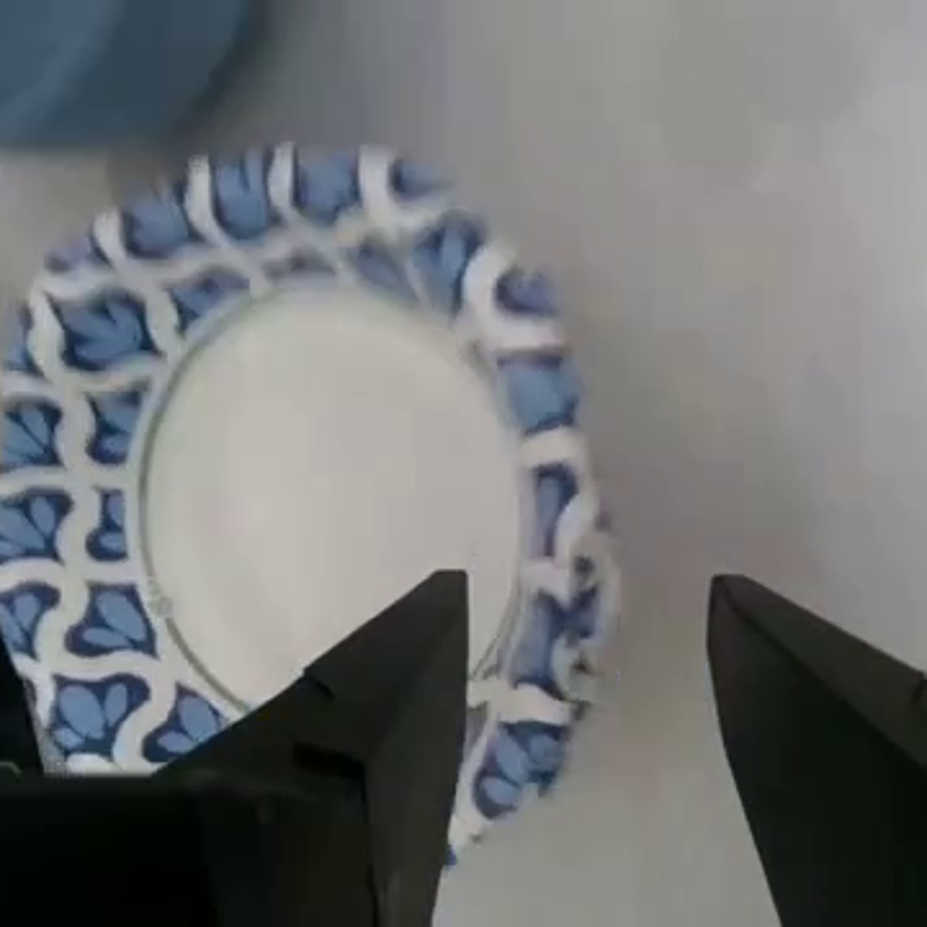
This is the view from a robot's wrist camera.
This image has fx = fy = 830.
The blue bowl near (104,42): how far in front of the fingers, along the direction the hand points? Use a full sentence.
Ignoring sideways offset, the blue bowl near (104,42) is ahead of the fingertips along the tool axis by 16.1 cm.
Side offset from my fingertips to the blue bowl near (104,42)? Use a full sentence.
Measured left/right from the fingertips, the blue bowl near (104,42) sits 12.1 cm left.
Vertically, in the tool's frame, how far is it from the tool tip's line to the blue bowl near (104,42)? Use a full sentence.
In end-effector coordinates, the vertical delta from the gripper's pointing axis to the blue bowl near (104,42) is 8.6 cm up.
